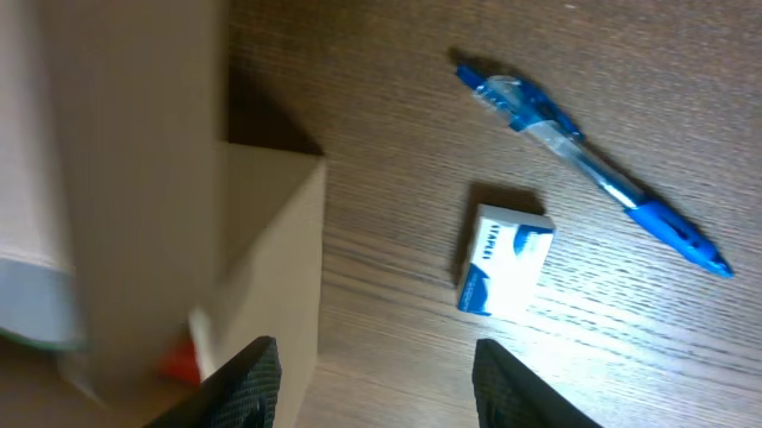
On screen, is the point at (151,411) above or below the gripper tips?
Below.
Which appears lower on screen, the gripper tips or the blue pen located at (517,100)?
The gripper tips.
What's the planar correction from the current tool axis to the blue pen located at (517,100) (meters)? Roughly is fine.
Right: 0.05 m and up: 0.05 m.
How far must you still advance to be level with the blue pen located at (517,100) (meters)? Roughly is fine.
Around 0.08 m.
